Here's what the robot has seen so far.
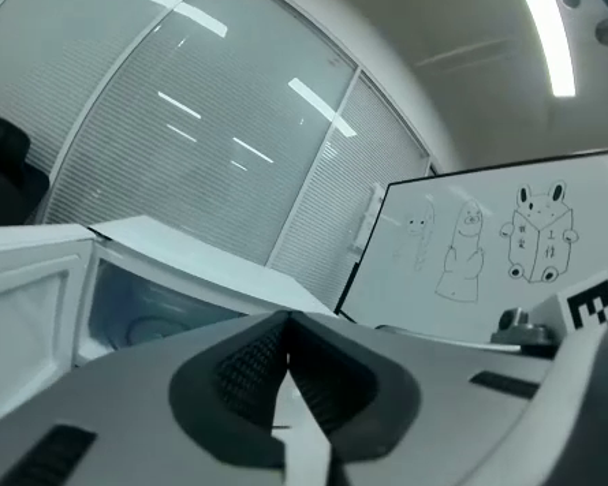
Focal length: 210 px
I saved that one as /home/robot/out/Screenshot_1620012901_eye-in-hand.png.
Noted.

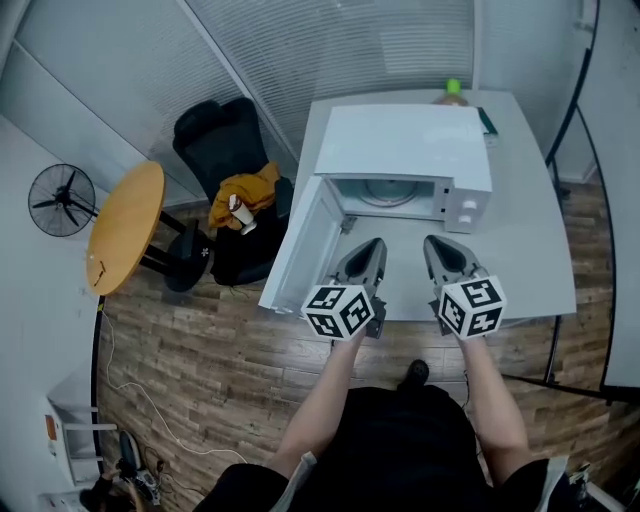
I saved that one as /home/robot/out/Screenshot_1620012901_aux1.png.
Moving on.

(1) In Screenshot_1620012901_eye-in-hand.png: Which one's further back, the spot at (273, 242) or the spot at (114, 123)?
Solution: The spot at (273, 242)
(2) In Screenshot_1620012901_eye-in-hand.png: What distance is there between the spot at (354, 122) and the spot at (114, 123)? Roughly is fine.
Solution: 134 cm
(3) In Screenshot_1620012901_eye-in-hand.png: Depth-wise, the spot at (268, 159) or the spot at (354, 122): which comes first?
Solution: The spot at (268, 159)
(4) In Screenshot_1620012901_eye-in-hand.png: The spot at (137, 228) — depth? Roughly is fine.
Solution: 30 cm
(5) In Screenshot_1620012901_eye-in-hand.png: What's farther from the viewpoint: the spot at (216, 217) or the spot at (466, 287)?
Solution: The spot at (216, 217)
